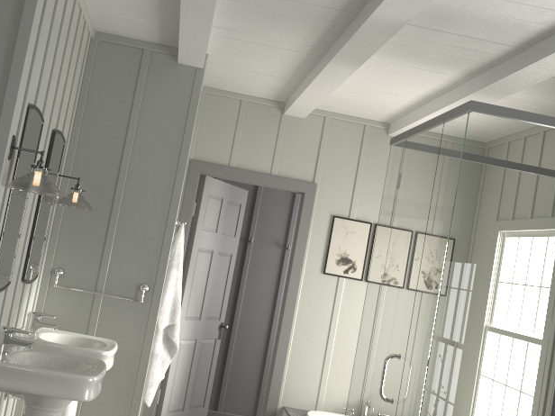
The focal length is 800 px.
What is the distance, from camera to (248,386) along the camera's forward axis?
742 cm

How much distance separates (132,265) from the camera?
5.04 m

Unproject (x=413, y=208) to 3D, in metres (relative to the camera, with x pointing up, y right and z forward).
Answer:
(0.00, 0.67, 3.97)

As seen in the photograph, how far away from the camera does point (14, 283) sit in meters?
4.06

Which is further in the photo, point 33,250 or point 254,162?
point 254,162

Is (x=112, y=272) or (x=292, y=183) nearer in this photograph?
(x=112, y=272)

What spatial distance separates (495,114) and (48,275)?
2.93 meters

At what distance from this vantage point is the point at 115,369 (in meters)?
4.99

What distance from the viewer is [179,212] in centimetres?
610

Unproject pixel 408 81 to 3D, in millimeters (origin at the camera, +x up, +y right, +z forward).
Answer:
(784, 810, 4960)

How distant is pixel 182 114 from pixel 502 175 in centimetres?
235

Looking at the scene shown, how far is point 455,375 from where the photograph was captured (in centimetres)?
337

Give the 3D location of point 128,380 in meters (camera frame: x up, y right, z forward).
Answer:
(-1.09, -0.94, 5.00)

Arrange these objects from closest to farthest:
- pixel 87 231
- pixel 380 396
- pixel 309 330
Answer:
1. pixel 380 396
2. pixel 87 231
3. pixel 309 330

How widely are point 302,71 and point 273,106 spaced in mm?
1080

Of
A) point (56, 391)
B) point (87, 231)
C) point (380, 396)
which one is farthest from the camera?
point (87, 231)

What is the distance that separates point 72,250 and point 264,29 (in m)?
1.86

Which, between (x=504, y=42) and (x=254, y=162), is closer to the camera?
(x=504, y=42)

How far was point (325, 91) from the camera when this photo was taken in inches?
204

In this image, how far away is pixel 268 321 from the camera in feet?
24.5

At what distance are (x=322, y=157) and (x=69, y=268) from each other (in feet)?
7.39

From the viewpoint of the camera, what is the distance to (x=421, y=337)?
3.51 meters

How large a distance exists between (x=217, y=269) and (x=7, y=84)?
3.56 m
